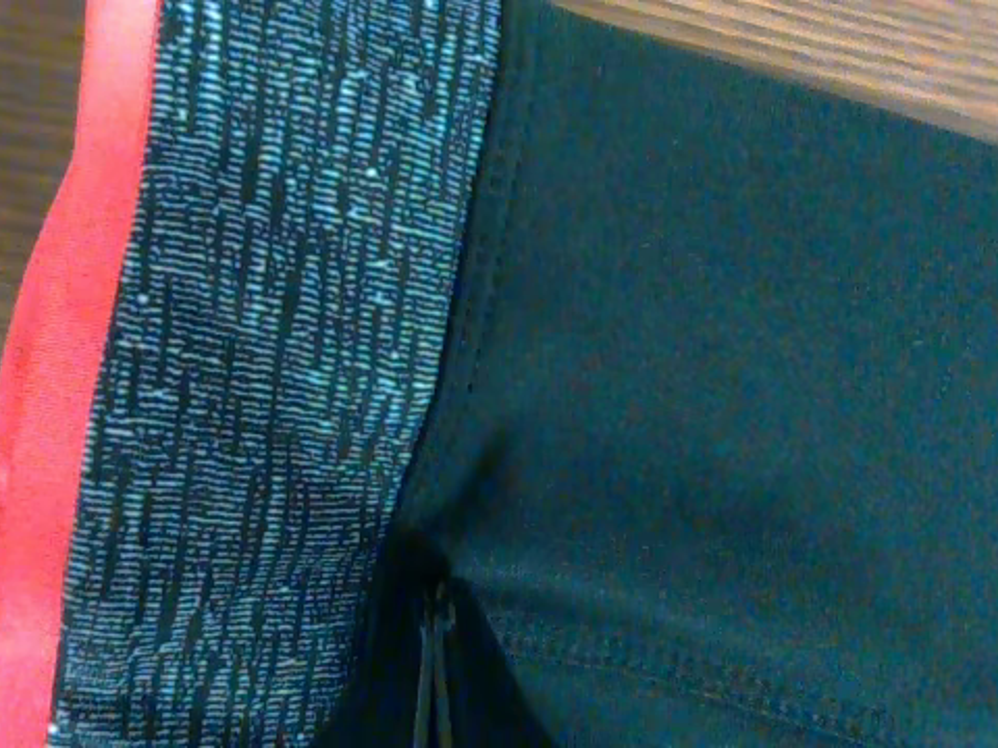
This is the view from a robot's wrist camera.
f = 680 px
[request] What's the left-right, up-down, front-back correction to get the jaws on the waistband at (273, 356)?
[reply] 23 millimetres left, then 32 millimetres up, then 17 millimetres forward
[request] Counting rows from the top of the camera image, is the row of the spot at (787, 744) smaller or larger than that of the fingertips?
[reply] larger
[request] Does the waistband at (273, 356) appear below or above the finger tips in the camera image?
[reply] above
